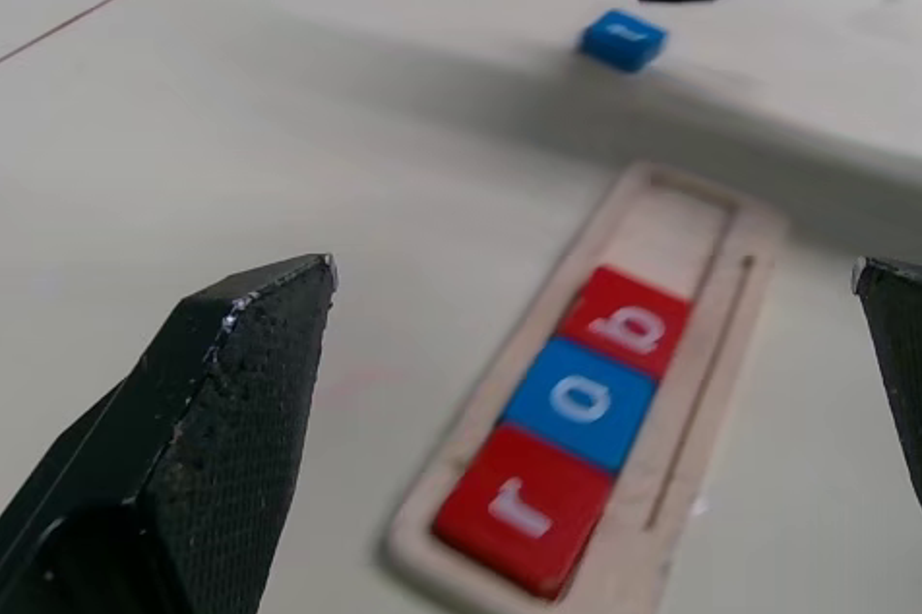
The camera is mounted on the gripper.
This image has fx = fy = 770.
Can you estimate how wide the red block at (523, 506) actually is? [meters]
Just about 0.030 meters.
